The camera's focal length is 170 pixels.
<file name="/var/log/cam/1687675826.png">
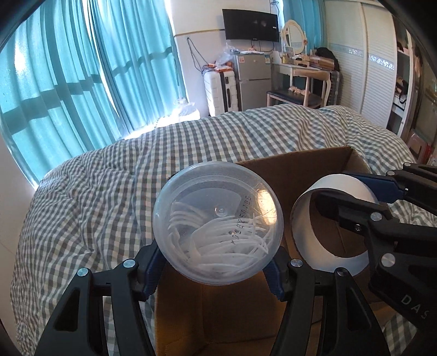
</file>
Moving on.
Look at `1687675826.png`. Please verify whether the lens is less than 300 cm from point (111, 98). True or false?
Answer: true
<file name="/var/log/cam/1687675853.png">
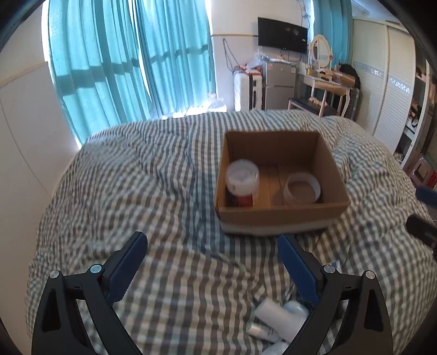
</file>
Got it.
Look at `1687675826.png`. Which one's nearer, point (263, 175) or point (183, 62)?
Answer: point (263, 175)
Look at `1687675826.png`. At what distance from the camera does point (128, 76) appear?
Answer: 153.5 cm
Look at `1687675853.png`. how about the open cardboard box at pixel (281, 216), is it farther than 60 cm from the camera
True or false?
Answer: false
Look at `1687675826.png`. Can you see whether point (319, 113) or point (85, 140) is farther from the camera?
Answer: point (85, 140)
